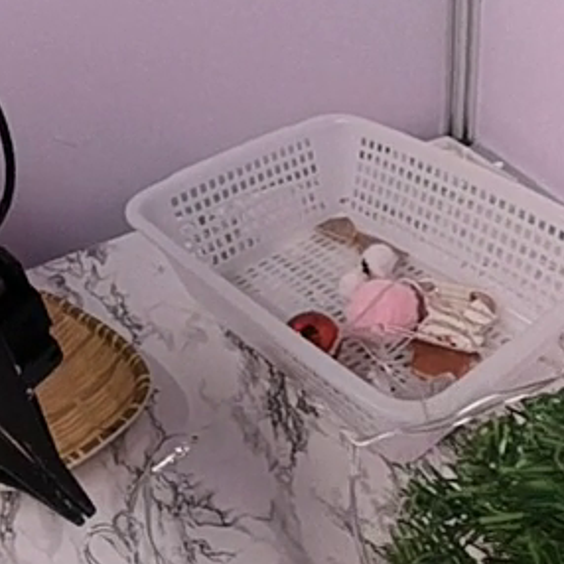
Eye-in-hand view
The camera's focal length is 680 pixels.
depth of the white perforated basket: 64 cm
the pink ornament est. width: 6 cm
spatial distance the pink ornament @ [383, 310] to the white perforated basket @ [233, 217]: 19 cm
